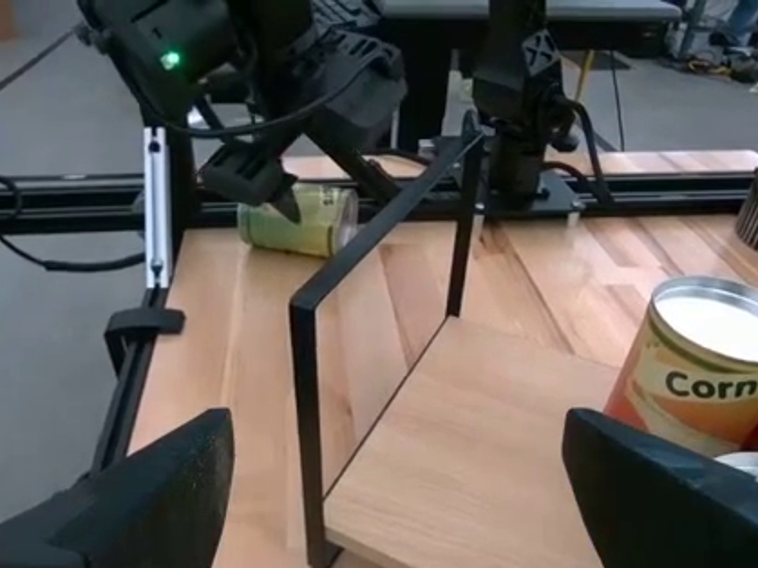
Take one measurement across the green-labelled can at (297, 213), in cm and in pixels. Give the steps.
Real span ~ 6.7 cm
Edge pixels: (292, 252), (302, 182)
Span in the image = sqrt((302 - 292)**2 + (252 - 182)**2) = 71 px
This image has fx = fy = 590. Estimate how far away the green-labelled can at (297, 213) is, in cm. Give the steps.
Distance = focal length * real span / span in the image = 590 * 6.7 / 71 = 55.7 cm
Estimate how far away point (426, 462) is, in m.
0.32
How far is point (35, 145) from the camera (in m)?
2.95
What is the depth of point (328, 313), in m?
0.50
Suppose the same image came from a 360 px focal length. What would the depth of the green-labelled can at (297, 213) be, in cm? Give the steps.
Distance = focal length * real span / span in the image = 360 * 6.7 / 71 = 34.0 cm
